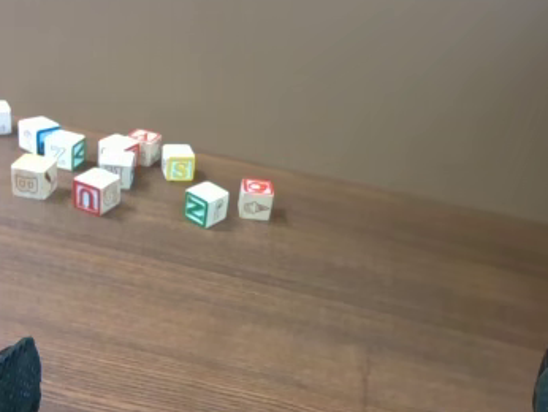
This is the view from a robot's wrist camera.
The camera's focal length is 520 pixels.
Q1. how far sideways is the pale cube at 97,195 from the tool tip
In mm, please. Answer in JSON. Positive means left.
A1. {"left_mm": 171}

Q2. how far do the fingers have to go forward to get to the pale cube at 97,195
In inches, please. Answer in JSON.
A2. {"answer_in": 13.2}

